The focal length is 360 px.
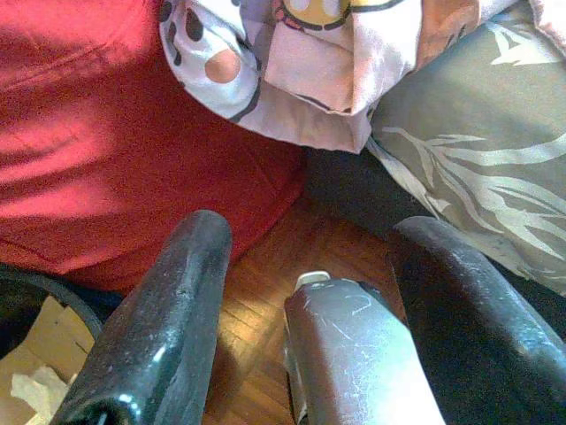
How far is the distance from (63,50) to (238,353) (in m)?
0.519

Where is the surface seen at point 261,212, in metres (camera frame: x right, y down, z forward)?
(-0.036, 0.001, 0.603)

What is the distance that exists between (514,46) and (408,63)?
0.288 ft

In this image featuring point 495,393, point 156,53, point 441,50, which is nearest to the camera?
point 495,393

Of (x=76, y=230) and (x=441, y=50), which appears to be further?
(x=76, y=230)

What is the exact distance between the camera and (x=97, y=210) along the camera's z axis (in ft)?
1.108

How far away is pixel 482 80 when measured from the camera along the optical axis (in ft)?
0.913

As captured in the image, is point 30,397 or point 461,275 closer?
point 461,275

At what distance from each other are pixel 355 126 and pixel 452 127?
86 mm

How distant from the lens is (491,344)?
0.198 ft

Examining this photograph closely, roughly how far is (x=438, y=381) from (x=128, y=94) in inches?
11.65

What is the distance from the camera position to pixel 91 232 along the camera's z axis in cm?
35.3

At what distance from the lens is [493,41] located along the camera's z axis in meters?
0.265

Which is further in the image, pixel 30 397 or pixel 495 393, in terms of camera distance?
pixel 30 397

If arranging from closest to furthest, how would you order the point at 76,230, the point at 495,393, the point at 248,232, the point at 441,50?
the point at 495,393
the point at 441,50
the point at 76,230
the point at 248,232

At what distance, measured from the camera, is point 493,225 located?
1.217 ft

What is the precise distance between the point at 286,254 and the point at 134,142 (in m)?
0.387

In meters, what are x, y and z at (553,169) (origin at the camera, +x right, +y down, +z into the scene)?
(0.224, -0.034, 0.291)

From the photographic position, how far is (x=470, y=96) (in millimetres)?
288

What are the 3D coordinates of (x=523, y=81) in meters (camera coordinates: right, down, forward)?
(0.183, -0.099, 0.268)

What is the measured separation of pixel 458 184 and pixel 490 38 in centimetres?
14.1

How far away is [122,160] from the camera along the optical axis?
1.075ft

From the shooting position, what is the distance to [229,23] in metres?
0.264
